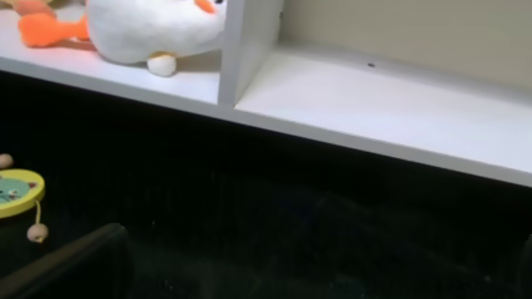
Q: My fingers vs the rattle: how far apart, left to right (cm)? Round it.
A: 23 centimetres to the left.
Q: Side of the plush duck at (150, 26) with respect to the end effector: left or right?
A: Left.
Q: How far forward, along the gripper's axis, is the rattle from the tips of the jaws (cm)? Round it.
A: About 15 centimetres.
